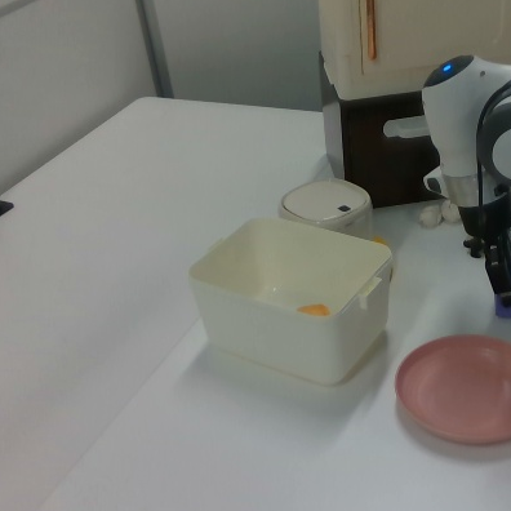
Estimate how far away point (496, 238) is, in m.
1.059
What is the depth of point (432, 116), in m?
0.975
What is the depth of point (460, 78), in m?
0.940
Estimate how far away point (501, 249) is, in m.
1.066
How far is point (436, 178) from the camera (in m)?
1.068
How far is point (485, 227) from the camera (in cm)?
105.1
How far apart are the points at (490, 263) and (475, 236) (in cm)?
4.4
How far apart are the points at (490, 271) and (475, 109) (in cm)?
22.1
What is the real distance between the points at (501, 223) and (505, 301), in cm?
12.4
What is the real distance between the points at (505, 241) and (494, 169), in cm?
20.0
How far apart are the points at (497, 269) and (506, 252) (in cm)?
4.6
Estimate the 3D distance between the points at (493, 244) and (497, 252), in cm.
1.2
